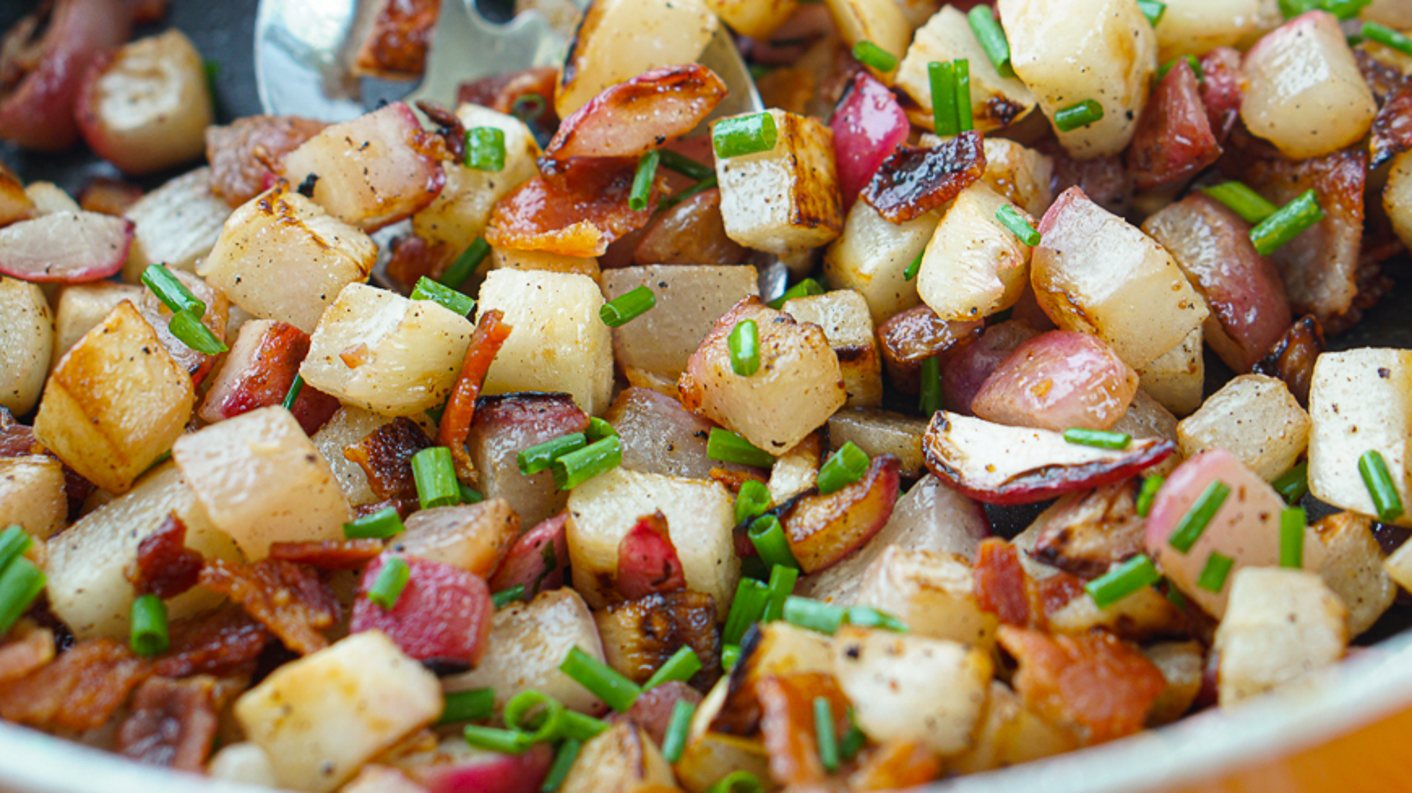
the crispy bacon bit located at (x=572, y=208) breadth = 1.0cm.
